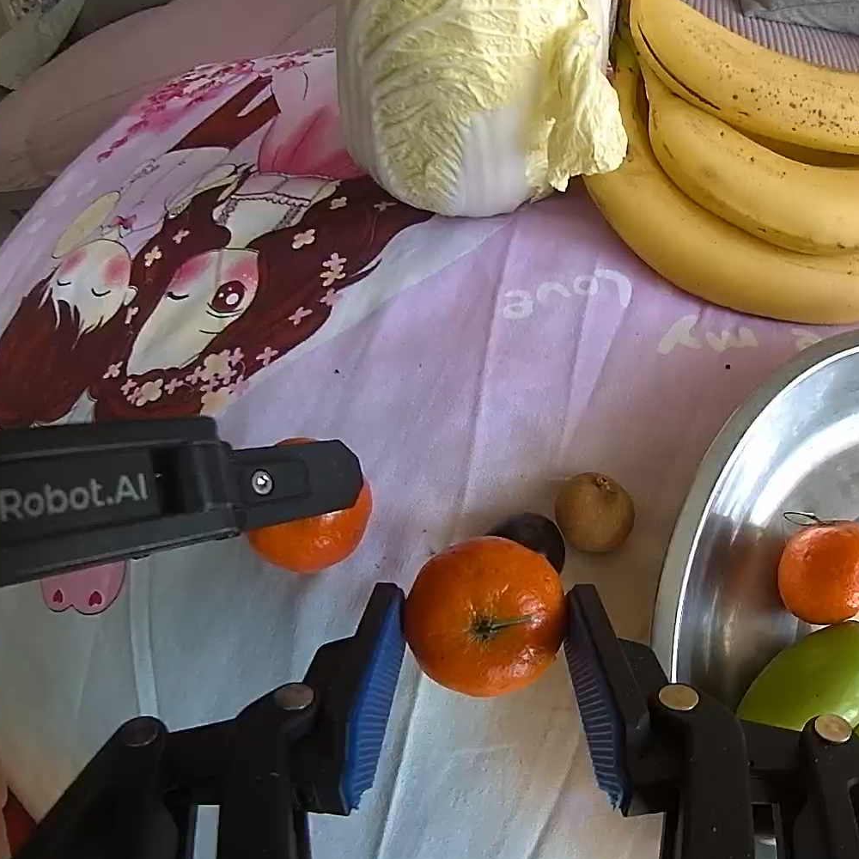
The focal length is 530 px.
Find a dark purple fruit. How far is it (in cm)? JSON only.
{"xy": [539, 533], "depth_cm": 16.6}
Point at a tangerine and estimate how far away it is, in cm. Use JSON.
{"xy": [831, 573], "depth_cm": 13.1}
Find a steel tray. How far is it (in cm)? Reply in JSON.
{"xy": [719, 472], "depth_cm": 14.9}
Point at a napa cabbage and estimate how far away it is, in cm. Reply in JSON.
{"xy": [470, 43], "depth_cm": 12.9}
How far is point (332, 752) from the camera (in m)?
0.07
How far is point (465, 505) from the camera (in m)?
0.19
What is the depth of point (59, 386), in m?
0.24
